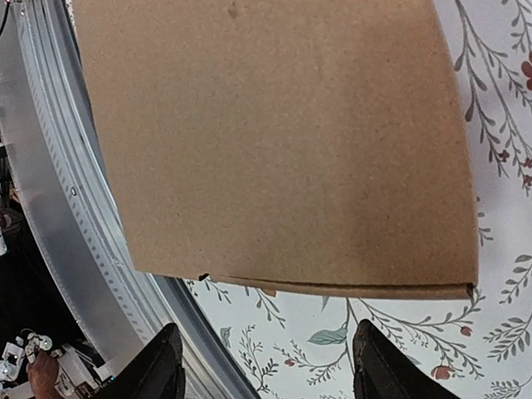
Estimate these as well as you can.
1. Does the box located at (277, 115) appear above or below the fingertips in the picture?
above
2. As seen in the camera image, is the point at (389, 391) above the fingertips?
no
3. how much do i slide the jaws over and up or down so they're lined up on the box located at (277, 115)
0.2 cm to the right, 6.9 cm up
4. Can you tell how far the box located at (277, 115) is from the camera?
7.7 cm
